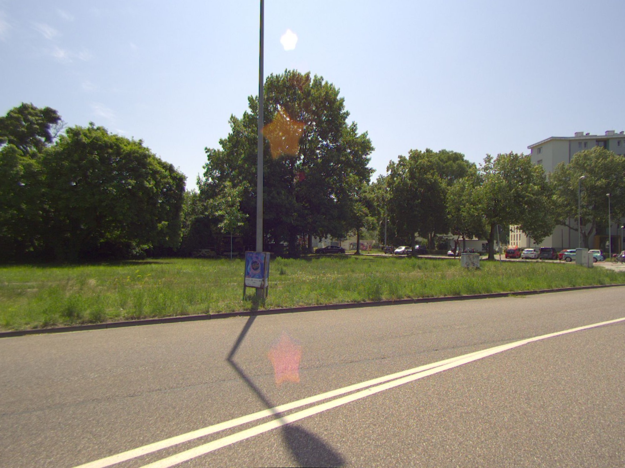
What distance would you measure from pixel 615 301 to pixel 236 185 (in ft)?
101

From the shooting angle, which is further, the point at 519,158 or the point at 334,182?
the point at 334,182

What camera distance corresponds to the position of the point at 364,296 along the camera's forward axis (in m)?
10.6

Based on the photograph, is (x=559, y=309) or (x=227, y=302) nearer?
(x=227, y=302)

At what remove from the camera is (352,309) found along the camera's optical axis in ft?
30.5

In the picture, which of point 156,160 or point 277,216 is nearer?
point 156,160

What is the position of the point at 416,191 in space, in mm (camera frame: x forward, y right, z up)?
(48222, 12829, 5090)

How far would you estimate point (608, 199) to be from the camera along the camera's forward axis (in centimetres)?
6105

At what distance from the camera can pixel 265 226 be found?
43069mm

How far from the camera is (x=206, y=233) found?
141 ft

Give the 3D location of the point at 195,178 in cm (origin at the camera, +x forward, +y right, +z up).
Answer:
(4464, -1374, 623)

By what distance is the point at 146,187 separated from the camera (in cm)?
2643

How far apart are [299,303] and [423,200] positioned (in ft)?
139

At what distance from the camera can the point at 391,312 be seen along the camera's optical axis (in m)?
8.95

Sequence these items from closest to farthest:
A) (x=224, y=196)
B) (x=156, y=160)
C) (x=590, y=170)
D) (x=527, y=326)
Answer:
(x=527, y=326) < (x=156, y=160) < (x=224, y=196) < (x=590, y=170)

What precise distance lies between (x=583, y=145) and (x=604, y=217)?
694 inches

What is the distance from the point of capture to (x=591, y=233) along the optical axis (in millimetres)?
78183

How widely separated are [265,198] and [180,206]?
8180 mm

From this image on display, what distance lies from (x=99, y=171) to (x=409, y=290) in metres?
22.1

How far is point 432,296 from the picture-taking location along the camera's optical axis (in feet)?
38.6

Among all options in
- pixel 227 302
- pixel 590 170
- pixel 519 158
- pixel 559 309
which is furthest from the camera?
pixel 590 170

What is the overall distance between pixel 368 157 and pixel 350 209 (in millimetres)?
6214

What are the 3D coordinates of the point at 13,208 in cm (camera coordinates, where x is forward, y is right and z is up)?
(2587, -2064, 173)
